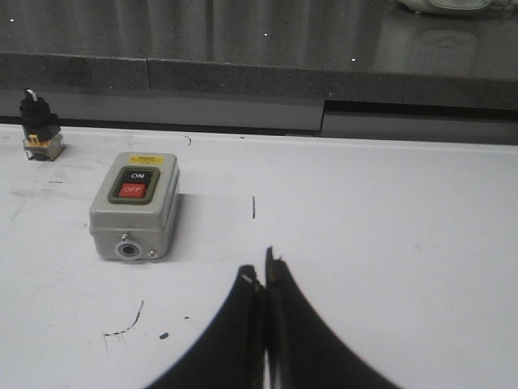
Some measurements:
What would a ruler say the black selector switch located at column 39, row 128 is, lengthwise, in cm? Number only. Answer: 6.8
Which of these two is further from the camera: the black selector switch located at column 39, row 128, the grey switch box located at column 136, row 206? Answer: black selector switch
